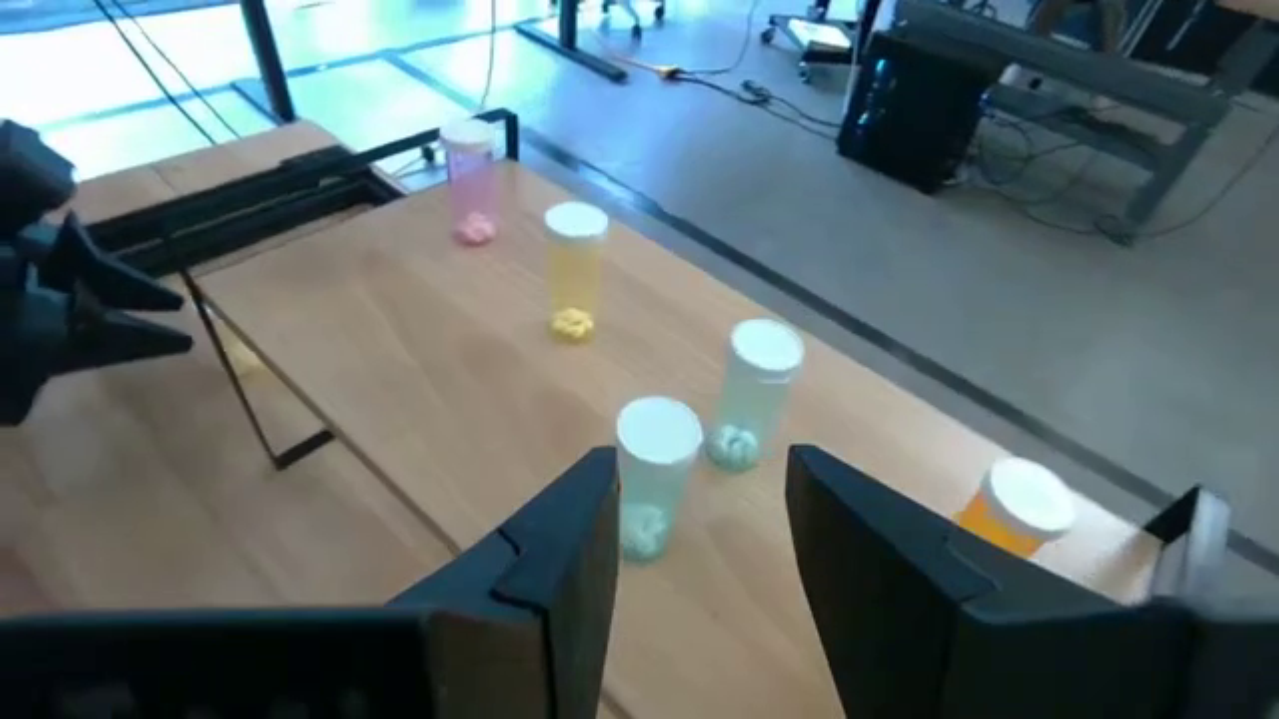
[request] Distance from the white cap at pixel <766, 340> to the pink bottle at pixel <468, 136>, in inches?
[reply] Roughly 7.2 inches in a straight line.
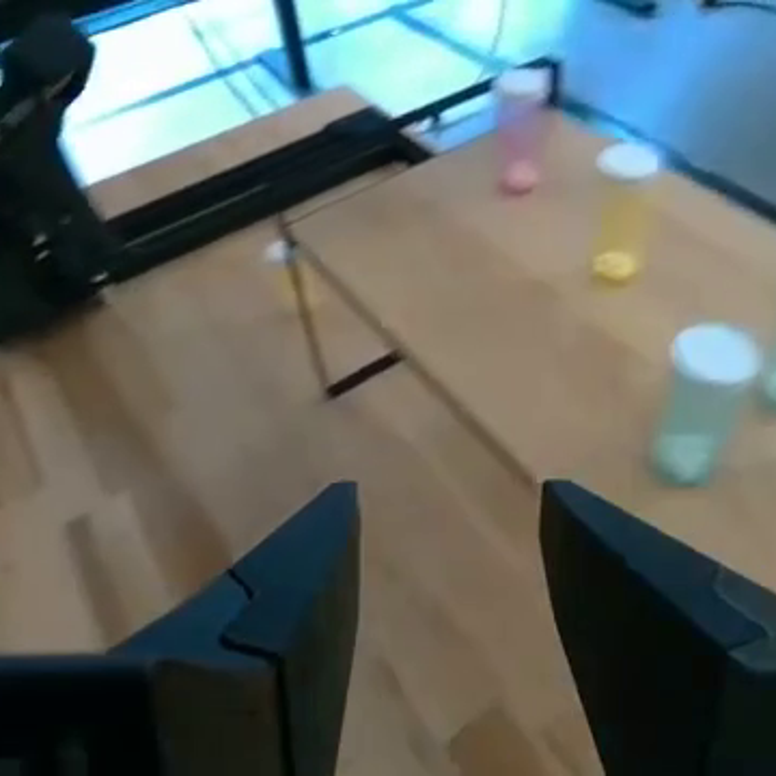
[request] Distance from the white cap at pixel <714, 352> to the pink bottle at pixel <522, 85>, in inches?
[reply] Roughly 7.7 inches in a straight line.
